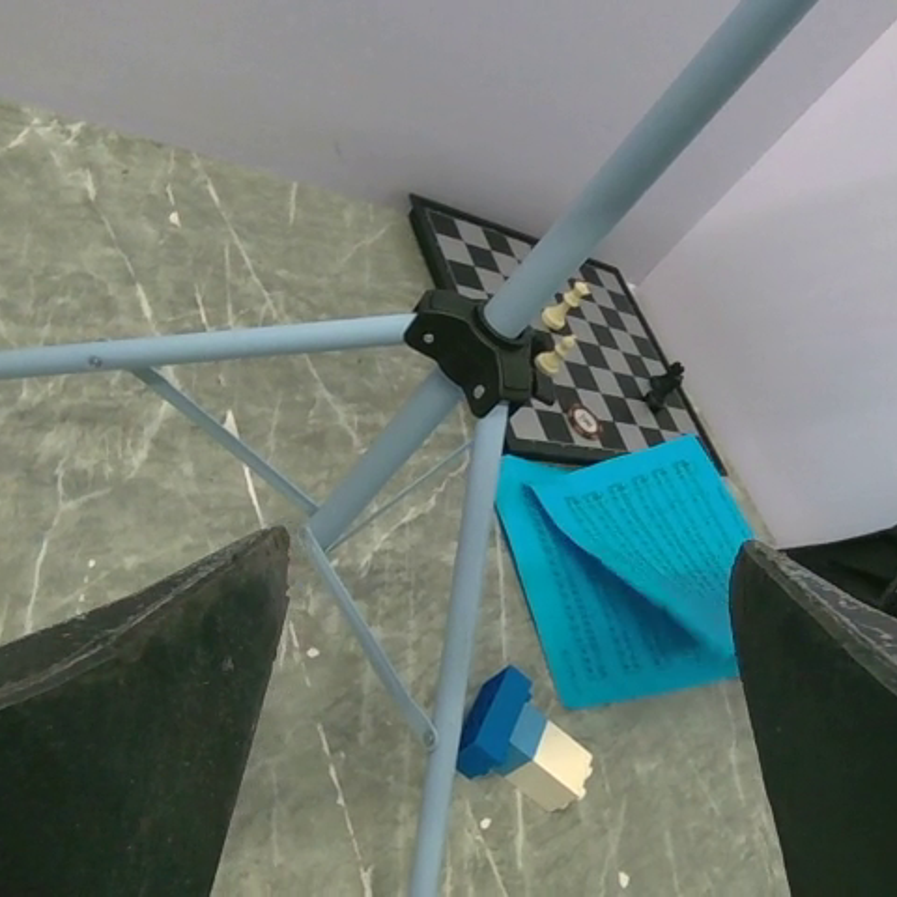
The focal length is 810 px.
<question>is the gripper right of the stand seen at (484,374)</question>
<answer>Yes</answer>
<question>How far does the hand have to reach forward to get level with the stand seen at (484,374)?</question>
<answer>About 6.3 inches, forward only.</answer>
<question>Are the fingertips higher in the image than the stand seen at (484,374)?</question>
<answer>No.</answer>
